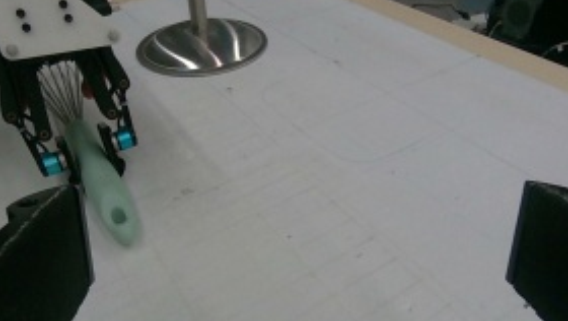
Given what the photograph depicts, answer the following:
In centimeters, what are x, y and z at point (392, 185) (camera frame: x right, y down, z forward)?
(7.5, 1.8, 31.5)

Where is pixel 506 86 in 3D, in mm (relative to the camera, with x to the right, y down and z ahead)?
(203, -67, 423)

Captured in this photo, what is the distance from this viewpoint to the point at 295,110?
15.44 inches

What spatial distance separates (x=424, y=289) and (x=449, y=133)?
15.9 centimetres

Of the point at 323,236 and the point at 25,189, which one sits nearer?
the point at 323,236

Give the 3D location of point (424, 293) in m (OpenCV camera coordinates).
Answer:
(0.077, 0.073, 0.245)

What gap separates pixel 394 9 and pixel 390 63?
0.518 ft

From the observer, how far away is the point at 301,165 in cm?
33.3

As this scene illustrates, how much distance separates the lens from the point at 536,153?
13.51 inches

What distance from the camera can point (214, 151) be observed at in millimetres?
347

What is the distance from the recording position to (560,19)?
4.979ft

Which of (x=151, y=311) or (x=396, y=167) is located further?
(x=396, y=167)

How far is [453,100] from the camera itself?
1.322 feet

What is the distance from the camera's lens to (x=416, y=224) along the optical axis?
0.939 feet

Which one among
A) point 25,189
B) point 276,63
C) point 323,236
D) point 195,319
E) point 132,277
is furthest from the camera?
point 276,63

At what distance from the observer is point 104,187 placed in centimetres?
28.0

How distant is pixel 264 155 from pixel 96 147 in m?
0.126

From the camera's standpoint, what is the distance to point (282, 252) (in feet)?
0.878

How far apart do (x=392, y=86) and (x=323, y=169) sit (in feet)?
0.463

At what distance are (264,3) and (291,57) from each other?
0.550ft

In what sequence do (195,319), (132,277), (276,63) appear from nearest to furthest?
(195,319)
(132,277)
(276,63)

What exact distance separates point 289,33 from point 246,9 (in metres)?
0.097

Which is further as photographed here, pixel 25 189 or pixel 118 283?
pixel 25 189
